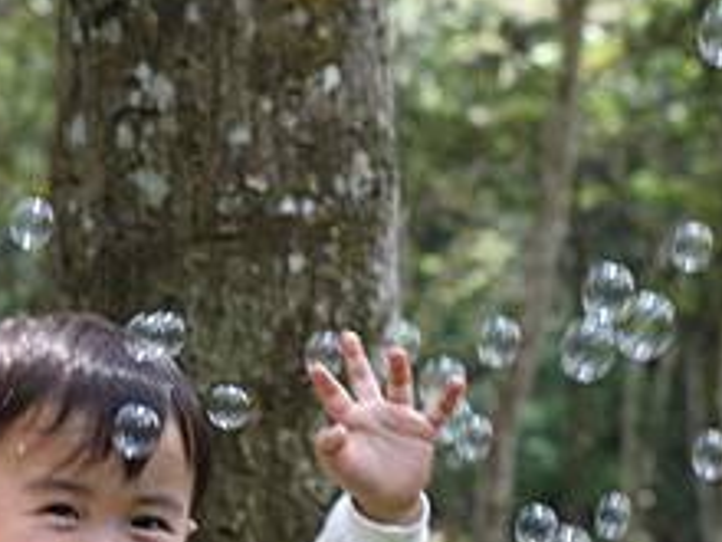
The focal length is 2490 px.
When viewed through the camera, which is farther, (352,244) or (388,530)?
(352,244)

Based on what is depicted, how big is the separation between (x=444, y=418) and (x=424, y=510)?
0.37 ft

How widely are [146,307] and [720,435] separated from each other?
1.67 meters

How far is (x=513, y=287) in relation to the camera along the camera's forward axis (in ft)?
90.2

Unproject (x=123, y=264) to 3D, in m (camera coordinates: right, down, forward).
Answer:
(-0.44, -0.01, 4.55)

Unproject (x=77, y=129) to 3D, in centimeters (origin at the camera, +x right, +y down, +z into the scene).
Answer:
(-53, -26, 462)

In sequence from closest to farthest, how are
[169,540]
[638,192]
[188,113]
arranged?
[169,540]
[188,113]
[638,192]

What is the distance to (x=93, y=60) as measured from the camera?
4589 mm

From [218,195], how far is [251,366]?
1.03 feet

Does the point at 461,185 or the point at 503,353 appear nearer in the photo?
the point at 503,353

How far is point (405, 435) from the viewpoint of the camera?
2921 mm

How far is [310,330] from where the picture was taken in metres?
4.52

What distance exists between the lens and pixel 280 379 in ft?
14.9

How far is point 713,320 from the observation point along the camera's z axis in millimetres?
19260

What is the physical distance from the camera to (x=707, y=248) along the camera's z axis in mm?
5621

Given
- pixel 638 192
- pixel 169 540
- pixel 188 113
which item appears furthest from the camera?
pixel 638 192

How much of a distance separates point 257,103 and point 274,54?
0.10 meters

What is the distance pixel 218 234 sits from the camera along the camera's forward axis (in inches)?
177

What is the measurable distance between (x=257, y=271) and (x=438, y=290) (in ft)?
75.1

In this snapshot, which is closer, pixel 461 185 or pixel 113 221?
pixel 113 221

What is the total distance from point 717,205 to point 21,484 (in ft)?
48.7

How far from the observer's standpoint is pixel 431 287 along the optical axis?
90.7 feet

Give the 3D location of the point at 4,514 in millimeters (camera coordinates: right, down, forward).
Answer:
(-411, 280, 2870)
